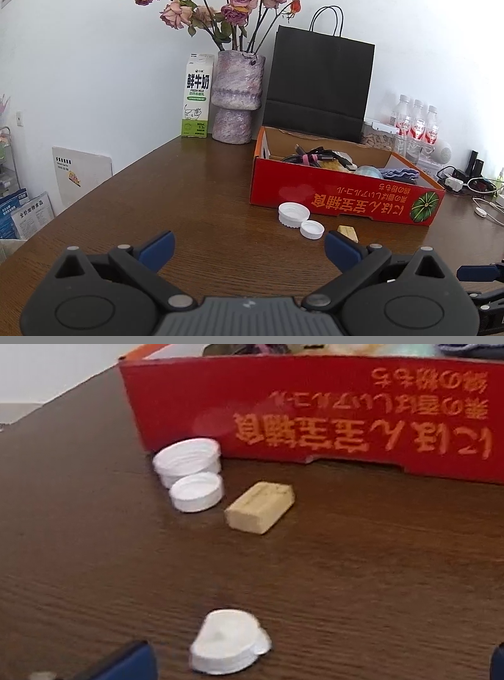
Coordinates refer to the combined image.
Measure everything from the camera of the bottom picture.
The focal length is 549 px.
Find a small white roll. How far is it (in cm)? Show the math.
Position in the image: (227, 640)
Opposite edges: (193, 642), (271, 642)
Size in the image = 271 − 193 = 78 px
Physical size ≈ 3.0 cm
Distance from the camera = focal length × physical size ÷ size in the image = 549 × 3.0 ÷ 78 = 21.1 cm
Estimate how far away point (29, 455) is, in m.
0.411
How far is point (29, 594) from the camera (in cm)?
25.0
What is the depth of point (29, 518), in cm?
31.8
